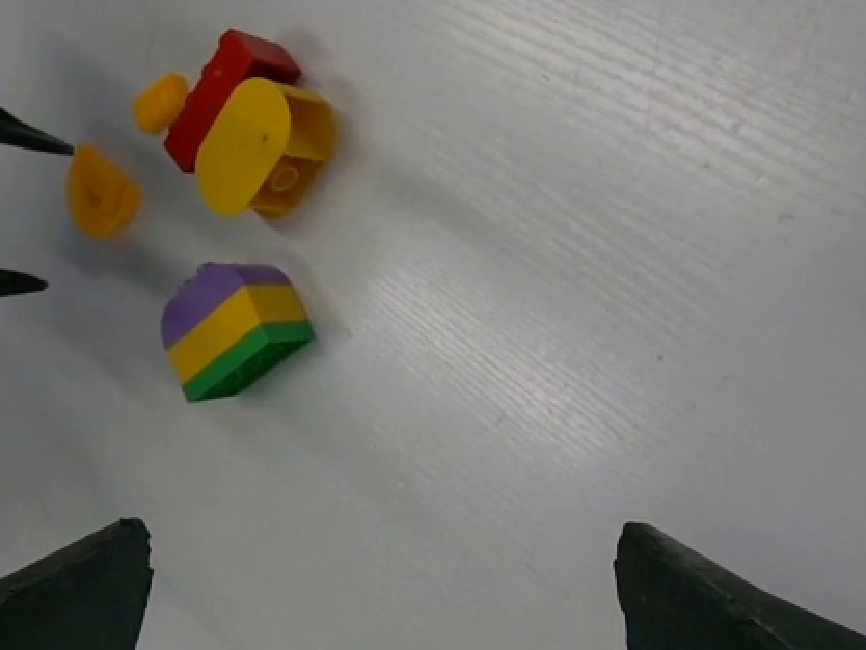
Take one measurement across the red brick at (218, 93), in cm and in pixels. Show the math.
True span ≈ 6.5 cm
Edges: (167, 137), (276, 44)
Span in the image = sqrt((276 - 167)^2 + (137 - 44)^2) = 143 px
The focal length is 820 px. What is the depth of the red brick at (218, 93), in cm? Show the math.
Distance = focal length * true span / span in the image = 820 * 6.5 / 143 = 37.3 cm
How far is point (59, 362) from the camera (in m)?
0.498
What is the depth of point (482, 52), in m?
0.314
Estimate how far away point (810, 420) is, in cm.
27.3
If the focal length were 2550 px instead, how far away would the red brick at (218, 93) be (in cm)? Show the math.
Distance = focal length * true span / span in the image = 2550 * 6.5 / 143 = 115.9 cm
